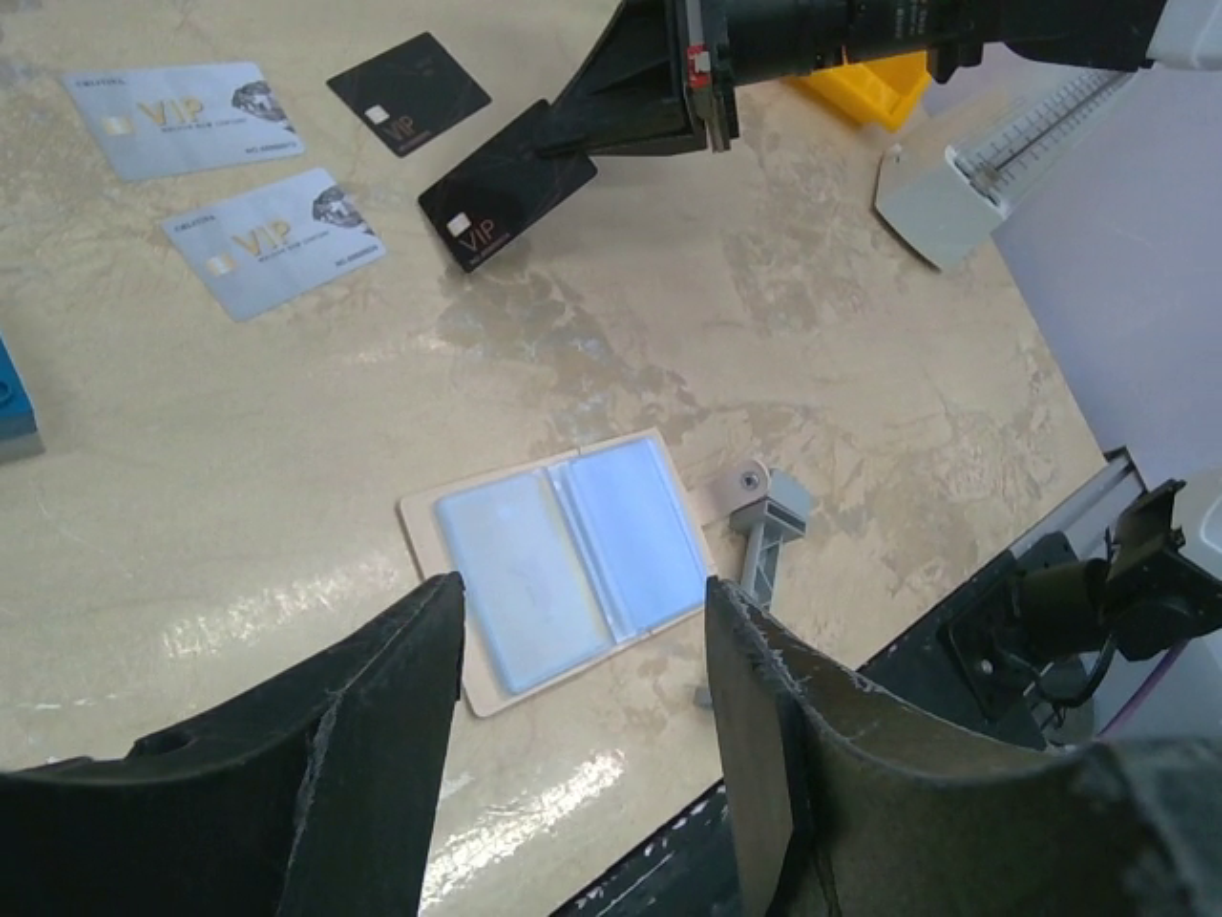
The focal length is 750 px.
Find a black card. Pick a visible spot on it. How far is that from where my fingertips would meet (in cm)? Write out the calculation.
Where the fingertips would meet: pixel (582, 588), depth ~ 14.8 cm
Black card: pixel (409, 94), depth ~ 41.2 cm
Ahead = object depth - fingertip depth = 41.2 - 14.8 = 26.4 cm
Right of the fingertips ~ -11.1 cm
Down from the fingertips ~ -23.1 cm
Straight-line distance = sqrt(ahead**2 + right**2 + down**2) = sqrt(26.4**2 + (-11.1)**2 + (-23.1)**2) = 36.8 cm
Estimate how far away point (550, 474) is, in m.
0.375
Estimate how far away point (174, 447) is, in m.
0.294
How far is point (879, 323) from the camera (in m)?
0.588
